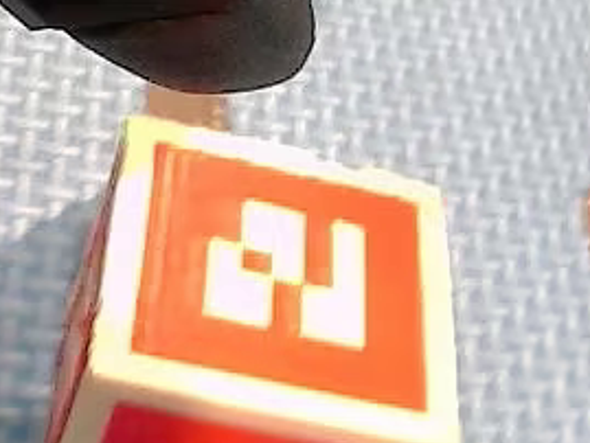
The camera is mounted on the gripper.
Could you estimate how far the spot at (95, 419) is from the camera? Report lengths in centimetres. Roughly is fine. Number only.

12

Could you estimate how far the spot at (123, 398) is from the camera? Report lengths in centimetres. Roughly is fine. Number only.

12

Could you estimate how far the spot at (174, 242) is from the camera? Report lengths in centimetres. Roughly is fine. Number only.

13

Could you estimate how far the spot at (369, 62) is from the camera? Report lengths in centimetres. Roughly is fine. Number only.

21

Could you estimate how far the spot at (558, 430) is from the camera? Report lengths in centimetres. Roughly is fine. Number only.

18

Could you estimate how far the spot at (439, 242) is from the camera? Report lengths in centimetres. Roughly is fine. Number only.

14

